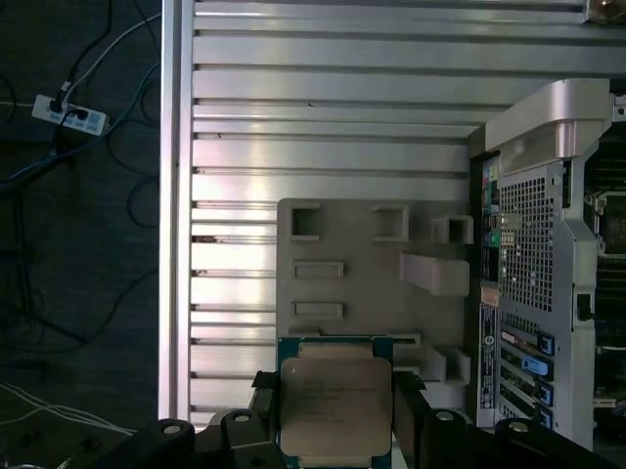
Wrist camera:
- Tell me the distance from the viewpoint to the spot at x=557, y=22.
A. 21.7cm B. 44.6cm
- B
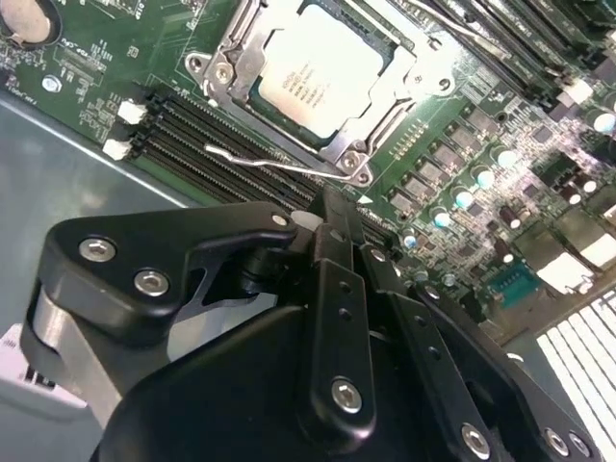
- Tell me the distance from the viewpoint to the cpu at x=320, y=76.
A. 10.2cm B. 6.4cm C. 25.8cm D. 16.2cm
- D
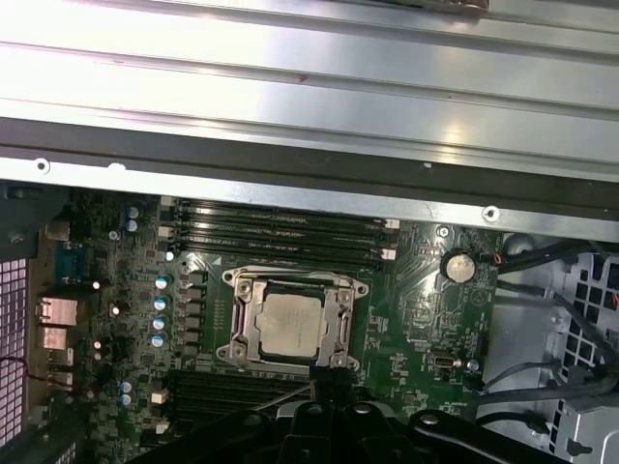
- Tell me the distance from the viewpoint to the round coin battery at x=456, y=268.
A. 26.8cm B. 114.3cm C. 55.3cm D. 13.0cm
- A
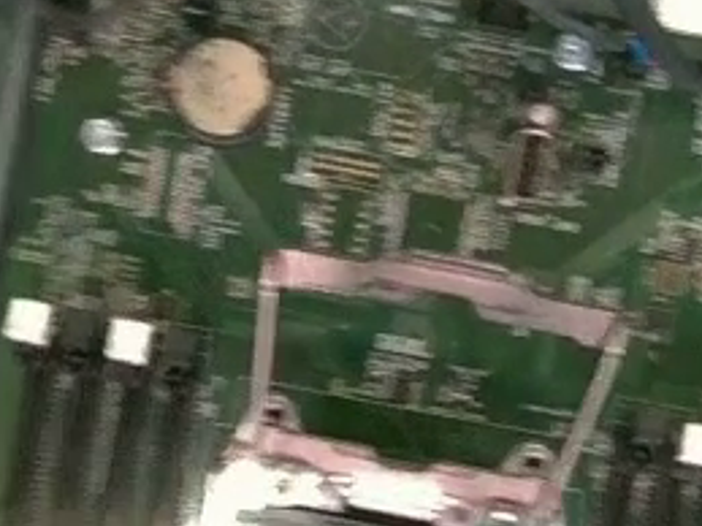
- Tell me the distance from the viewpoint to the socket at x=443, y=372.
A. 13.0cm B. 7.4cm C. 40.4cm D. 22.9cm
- D
